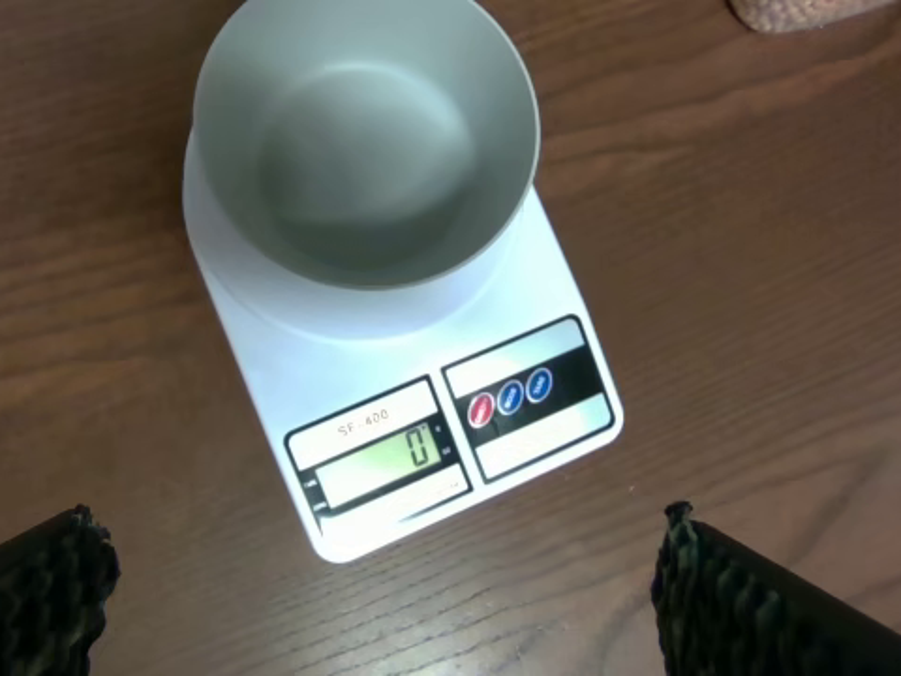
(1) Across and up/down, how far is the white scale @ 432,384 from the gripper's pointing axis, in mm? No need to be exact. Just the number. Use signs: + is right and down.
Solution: (19, 62)
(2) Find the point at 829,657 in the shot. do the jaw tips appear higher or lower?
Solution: Higher.
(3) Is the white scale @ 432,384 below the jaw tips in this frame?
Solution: No.
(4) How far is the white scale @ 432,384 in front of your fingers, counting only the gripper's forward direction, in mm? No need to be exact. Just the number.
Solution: 159
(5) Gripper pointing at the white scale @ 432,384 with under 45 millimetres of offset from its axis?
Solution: No.
